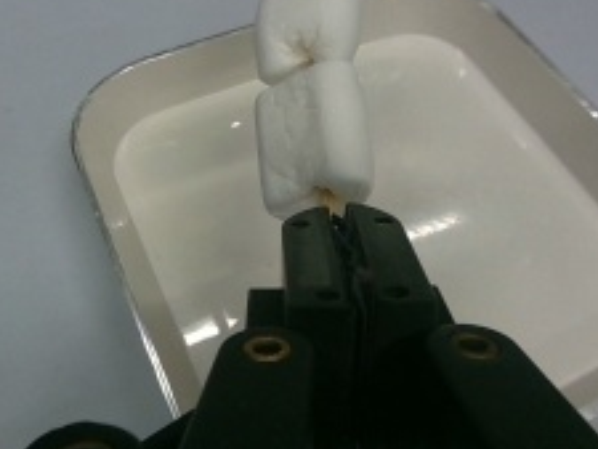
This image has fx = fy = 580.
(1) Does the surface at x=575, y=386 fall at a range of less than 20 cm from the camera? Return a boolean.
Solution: True
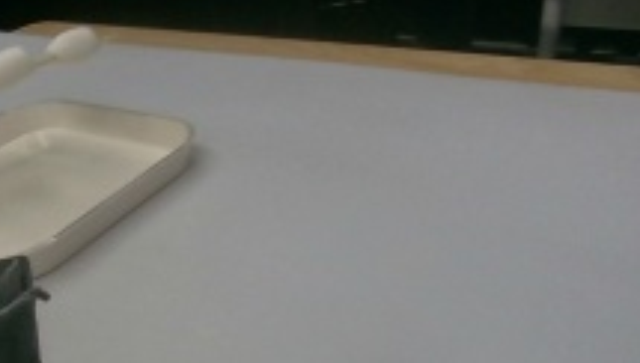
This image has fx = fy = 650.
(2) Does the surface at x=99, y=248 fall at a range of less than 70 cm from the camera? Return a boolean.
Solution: True
